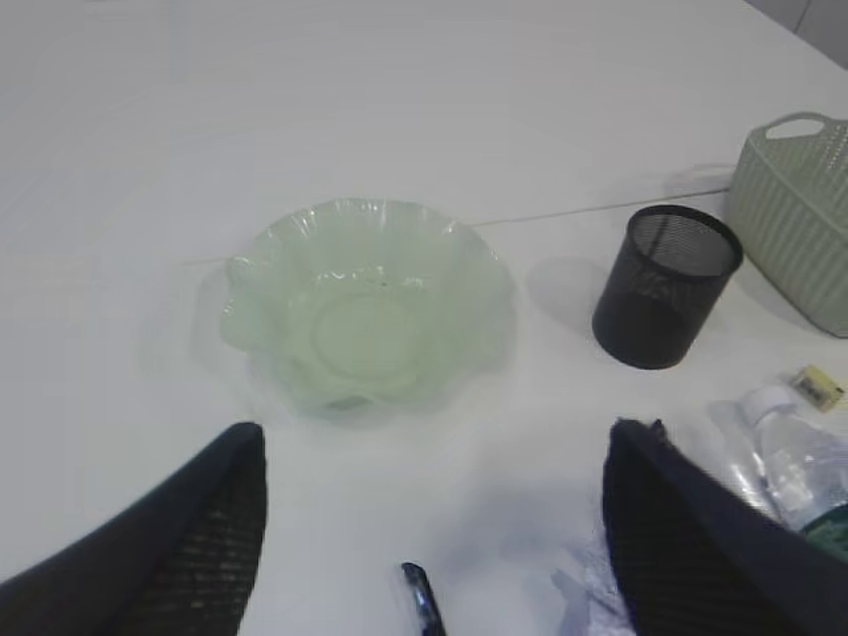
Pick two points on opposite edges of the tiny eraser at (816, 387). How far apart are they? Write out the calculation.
Real size ≈ 2.5 cm
Edges: (806, 400), (827, 375)
Size in the image = √((827 - 806)² + (400 - 375)²) = 33 px
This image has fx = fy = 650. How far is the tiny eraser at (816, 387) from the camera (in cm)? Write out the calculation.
Distance from the camera = focal length · real size / size in the image = 650 · 2.5 / 33 = 49.2 cm
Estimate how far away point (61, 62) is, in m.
0.792
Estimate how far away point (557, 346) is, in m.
0.532
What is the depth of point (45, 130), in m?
0.691
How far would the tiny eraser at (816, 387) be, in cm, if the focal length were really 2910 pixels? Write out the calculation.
Distance from the camera = focal length · real size / size in the image = 2910 · 2.5 / 33 = 220.5 cm
